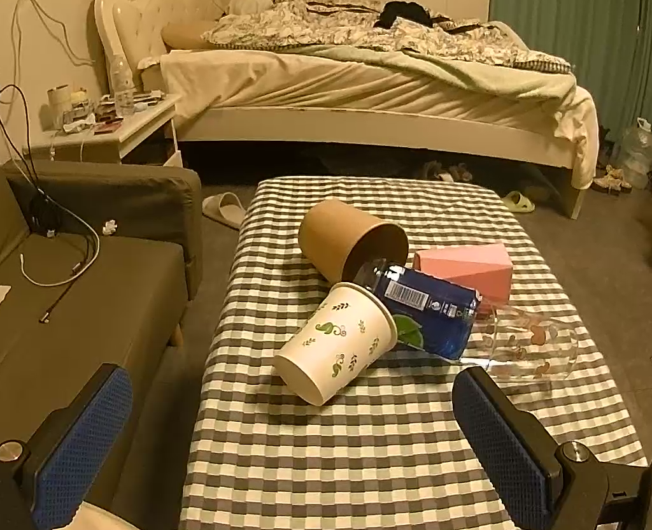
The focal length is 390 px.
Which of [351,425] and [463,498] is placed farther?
[351,425]

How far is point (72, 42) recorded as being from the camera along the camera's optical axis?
3.391ft

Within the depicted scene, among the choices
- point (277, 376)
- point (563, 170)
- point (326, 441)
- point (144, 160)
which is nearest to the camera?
point (326, 441)

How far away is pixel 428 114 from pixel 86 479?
1.530 metres

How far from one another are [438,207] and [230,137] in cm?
111.7

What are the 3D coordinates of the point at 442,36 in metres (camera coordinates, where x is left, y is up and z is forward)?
(-0.566, 1.055, 1.546)

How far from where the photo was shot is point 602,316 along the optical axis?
3.614 ft

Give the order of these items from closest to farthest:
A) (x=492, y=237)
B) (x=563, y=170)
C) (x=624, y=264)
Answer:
(x=492, y=237), (x=624, y=264), (x=563, y=170)

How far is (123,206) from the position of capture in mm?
795

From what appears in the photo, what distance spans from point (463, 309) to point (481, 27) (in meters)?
2.199

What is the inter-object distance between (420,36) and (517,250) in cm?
137.3

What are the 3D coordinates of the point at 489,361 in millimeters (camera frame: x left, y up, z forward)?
(-145, -84, 315)

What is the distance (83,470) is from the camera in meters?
0.070

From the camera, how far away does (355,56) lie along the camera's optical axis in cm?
131.9

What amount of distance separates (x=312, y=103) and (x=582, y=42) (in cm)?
271.3

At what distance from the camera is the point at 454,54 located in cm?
132.9

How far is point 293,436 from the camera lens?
0.274 meters

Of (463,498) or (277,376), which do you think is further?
(277,376)

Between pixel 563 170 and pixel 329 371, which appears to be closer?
pixel 329 371

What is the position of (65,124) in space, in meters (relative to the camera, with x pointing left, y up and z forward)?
(0.774, 0.424, 0.927)

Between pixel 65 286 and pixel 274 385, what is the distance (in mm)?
597

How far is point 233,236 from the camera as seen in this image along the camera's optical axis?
1.359 m

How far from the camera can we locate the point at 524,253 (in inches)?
18.76
